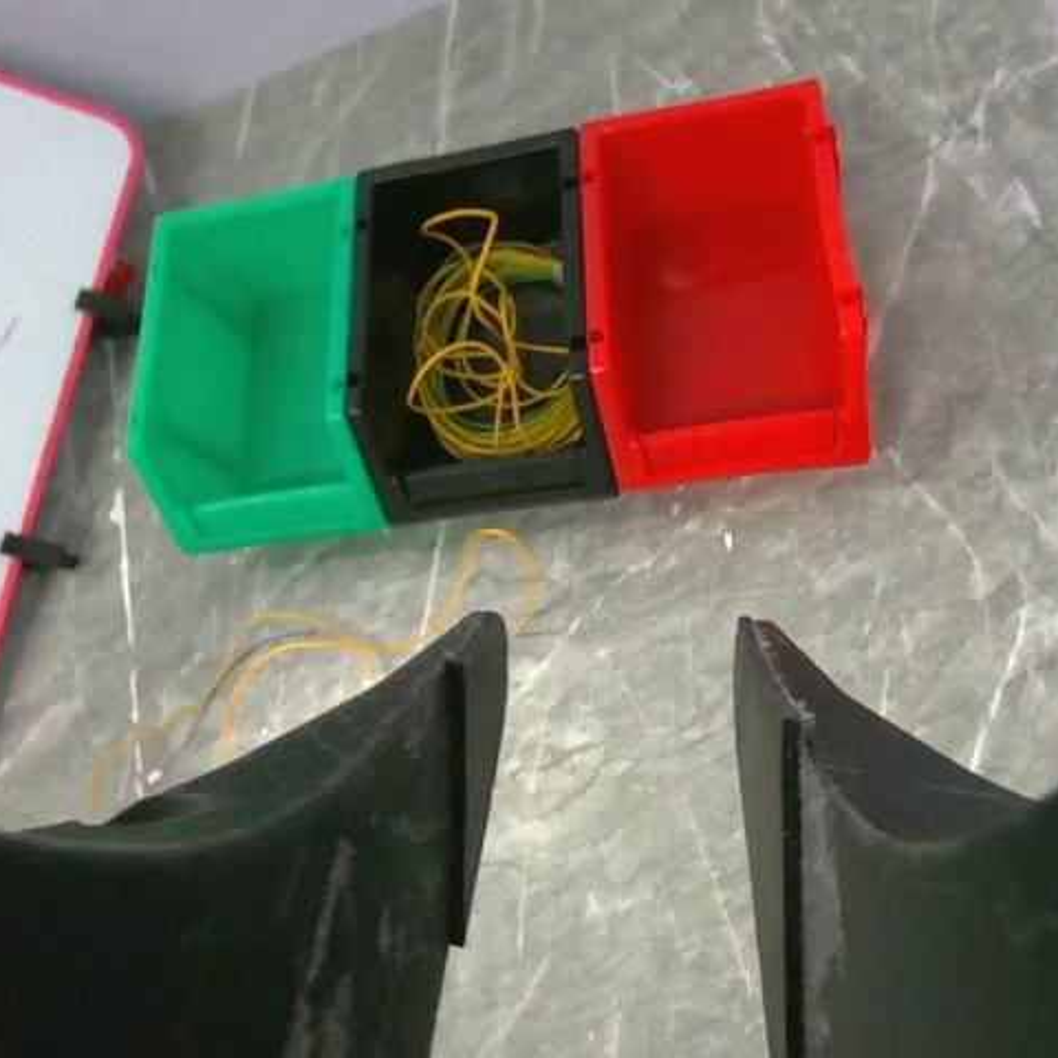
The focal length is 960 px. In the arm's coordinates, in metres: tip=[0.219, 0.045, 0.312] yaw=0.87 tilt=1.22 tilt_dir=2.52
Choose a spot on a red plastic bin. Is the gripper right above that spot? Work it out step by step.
Red plastic bin: at (741, 441)
Going straight down, the gripper lands at: (798, 785)
Error right in the picture ~ -0.016 m
Error up in the picture ~ 0.152 m
Picture right, in the arm's axes = (cos(yaw), sin(yaw)) = (cos(0.87), sin(0.87)) = (0.645, 0.764)
Picture up, in the arm's axes = (-sin(yaw), cos(yaw)) = (-0.764, 0.645)
Move = error right * picture right + error up * picture up = -0.016 * (0.645, 0.764) + 0.152 * (-0.764, 0.645) = (-0.126, 0.086) m
Goal = tip + move = (0.219, 0.045) + (-0.126, 0.086) = (0.093, 0.131) m
Distance to move = sqrt((-0.126)**2 + 0.086**2) = 0.153 m
Lined up (within 0.02 m)? 0.153 >= 0.02, so no
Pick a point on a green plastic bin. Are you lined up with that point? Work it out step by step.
Green plastic bin: at (256, 497)
Going straight down, the gripper lands at: (798, 785)
Error right in the picture ~ -0.263 m
Error up in the picture ~ 0.143 m
Picture right, in the arm's axes = (cos(yaw), sin(yaw)) = (cos(0.87), sin(0.87)) = (0.645, 0.764)
Picture up, in the arm's axes = (-sin(yaw), cos(yaw)) = (-0.764, 0.645)
Move = error right * picture right + error up * picture up = -0.263 * (0.645, 0.764) + 0.143 * (-0.764, 0.645) = (-0.279, -0.109) m
Goal = tip + move = (0.219, 0.045) + (-0.279, -0.109) = (-0.060, -0.064) m
Distance to move = sqrt((-0.279)**2 + (-0.109)**2) = 0.300 m
Lined up (within 0.02 m)? 0.300 >= 0.02, so no
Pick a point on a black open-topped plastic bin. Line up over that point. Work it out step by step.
Black open-topped plastic bin: at (466, 159)
Going straight down, the gripper lands at: (798, 785)
Error right in the picture ~ -0.146 m
Error up in the picture ~ 0.305 m
Picture right, in the arm's axes = (cos(yaw), sin(yaw)) = (cos(0.87), sin(0.87)) = (0.645, 0.764)
Picture up, in the arm's axes = (-sin(yaw), cos(yaw)) = (-0.764, 0.645)
Move = error right * picture right + error up * picture up = -0.146 * (0.645, 0.764) + 0.305 * (-0.764, 0.645) = (-0.327, 0.085) m
Goal = tip + move = (0.219, 0.045) + (-0.327, 0.085) = (-0.108, 0.130) m
Distance to move = sqrt((-0.327)**2 + 0.085**2) = 0.338 m
Lined up before moving (within 0.02 m)? 0.338 >= 0.02, so no
